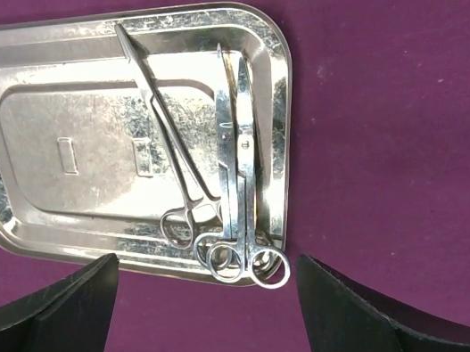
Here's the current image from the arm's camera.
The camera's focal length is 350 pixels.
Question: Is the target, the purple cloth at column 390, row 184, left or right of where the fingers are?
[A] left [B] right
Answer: B

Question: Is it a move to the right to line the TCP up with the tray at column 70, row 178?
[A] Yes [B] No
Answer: B

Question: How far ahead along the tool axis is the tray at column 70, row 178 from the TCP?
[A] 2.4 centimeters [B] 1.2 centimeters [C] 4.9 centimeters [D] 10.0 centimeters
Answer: D

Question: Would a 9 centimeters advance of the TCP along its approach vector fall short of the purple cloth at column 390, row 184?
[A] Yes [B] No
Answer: B

